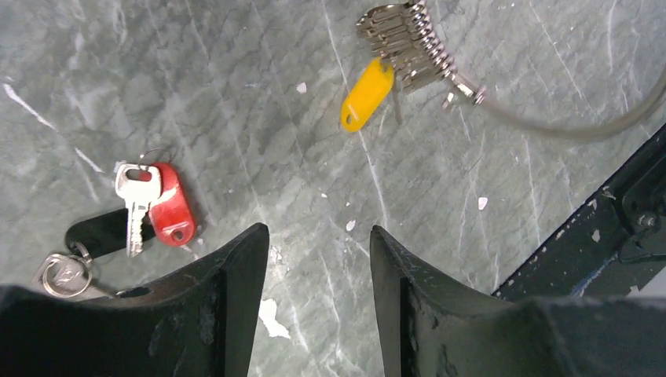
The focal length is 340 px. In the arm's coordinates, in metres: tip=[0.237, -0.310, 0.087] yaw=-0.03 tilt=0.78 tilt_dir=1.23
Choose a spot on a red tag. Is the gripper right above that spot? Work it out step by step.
Red tag: pixel (172, 219)
Spot straight below the gripper: (290, 201)
Error right in the image ≈ -0.069 m
Error up in the image ≈ -0.006 m
Image right, in the arm's axes = (cos(yaw), sin(yaw)) = (cos(-0.03), sin(-0.03)) = (1.000, -0.030)
Image up, in the arm's axes = (-sin(yaw), cos(yaw)) = (0.030, 1.000)
Move = error right × image right + error up × image up = -0.069 × (1.000, -0.030) + (-0.006) × (0.030, 1.000) = (-0.069, -0.004) m
Target = tip + move = (0.237, -0.310) + (-0.069, -0.004) = (0.168, -0.314) m
Distance to move = √((-0.069)² + (-0.004)²) = 0.069 m
Lined up (within 0.02 m)? 0.069 ≥ 0.02, so no
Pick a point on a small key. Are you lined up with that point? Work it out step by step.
Small key: pixel (140, 192)
Spot straight below the gripper: (290, 201)
Error right in the image ≈ -0.085 m
Error up in the image ≈ 0.009 m
Image right, in the arm's axes = (cos(yaw), sin(yaw)) = (cos(-0.03), sin(-0.03)) = (1.000, -0.030)
Image up, in the arm's axes = (-sin(yaw), cos(yaw)) = (0.030, 1.000)
Move = error right × image right + error up × image up = -0.085 × (1.000, -0.030) + 0.009 × (0.030, 1.000) = (-0.085, 0.012) m
Target = tip + move = (0.237, -0.310) + (-0.085, 0.012) = (0.152, -0.298) m
Distance to move = √((-0.085)² + 0.012²) = 0.086 m
Lined up (within 0.02 m)? 0.086 ≥ 0.02, so no
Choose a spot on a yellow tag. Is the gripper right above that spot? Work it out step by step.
Yellow tag: pixel (368, 93)
Spot straight below the gripper: (290, 201)
Error right in the image ≈ 0.045 m
Error up in the image ≈ 0.066 m
Image right, in the arm's axes = (cos(yaw), sin(yaw)) = (cos(-0.03), sin(-0.03)) = (1.000, -0.030)
Image up, in the arm's axes = (-sin(yaw), cos(yaw)) = (0.030, 1.000)
Move = error right × image right + error up × image up = 0.045 × (1.000, -0.030) + 0.066 × (0.030, 1.000) = (0.047, 0.065) m
Target = tip + move = (0.237, -0.310) + (0.047, 0.065) = (0.284, -0.245) m
Distance to move = √(0.047² + 0.065²) = 0.080 m
Lined up (within 0.02 m)? 0.080 ≥ 0.02, so no
